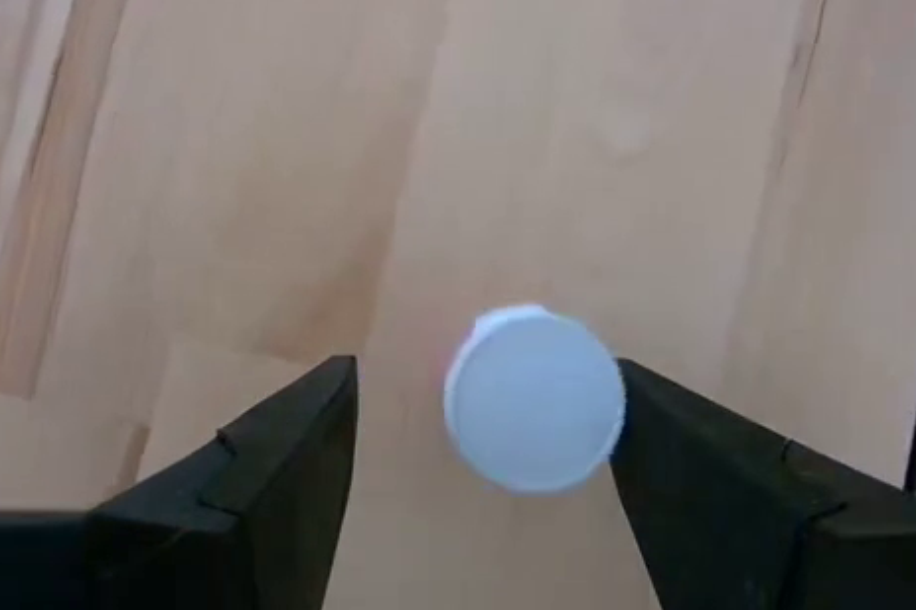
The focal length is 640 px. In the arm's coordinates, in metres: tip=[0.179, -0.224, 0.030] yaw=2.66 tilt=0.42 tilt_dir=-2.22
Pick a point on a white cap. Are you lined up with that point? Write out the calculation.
White cap: pixel (534, 401)
Going straight down, the gripper lands at: (491, 388)
Offset right in the picture: about 0.003 m
Offset up in the picture: about 0.001 m
Picture right, in the arm's axes = (cos(yaw), sin(yaw)) = (cos(2.66), sin(2.66)) = (-0.886, 0.463)
Picture up, in the arm's axes = (-sin(yaw), cos(yaw)) = (-0.463, -0.886)
Move = offset right * picture right + offset up * picture up = 0.003 * (-0.886, 0.463) + 0.001 * (-0.463, -0.886) = (-0.003, 0.001) m
New position = tip + move = (0.179, -0.224) + (-0.003, 0.001) = (0.176, -0.223) m
Distance to move = sqrt((-0.003)^2 + 0.001^2) = 0.003 m
Lined up (within 0.02 m)? 0.003 < 0.02, so yes
